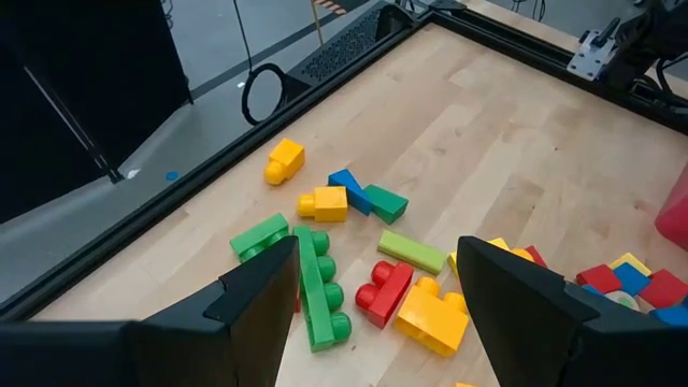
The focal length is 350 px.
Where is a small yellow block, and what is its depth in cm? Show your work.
Location: (324, 205)
Edges: (298, 204), (346, 204)
Span in pixels = 346 − 298 = 48 px
Actual span ≈ 5.7 cm
Distance = focal length × actual span ÷ span in pixels = 350 × 5.7 ÷ 48 = 41.6 cm
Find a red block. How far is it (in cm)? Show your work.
Location: (378, 296)
Edges: (366, 316), (398, 263)
Span in pixels = √((398 − 366)² + (316 − 263)²) = 62 px
Actual span ≈ 6.3 cm
Distance = focal length × actual span ÷ span in pixels = 350 × 6.3 ÷ 62 = 35.6 cm
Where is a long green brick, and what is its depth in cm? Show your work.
Location: (398, 246)
Edges: (381, 238), (443, 265)
Span in pixels = √((443 − 381)² + (265 − 238)²) = 68 px
Actual span ≈ 7.6 cm
Distance = focal length × actual span ÷ span in pixels = 350 × 7.6 ÷ 68 = 39.1 cm
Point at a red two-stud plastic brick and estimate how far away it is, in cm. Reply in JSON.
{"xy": [600, 277], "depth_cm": 38.8}
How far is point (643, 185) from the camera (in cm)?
50.4
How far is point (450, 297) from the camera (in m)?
0.352
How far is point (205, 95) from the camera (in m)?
1.749
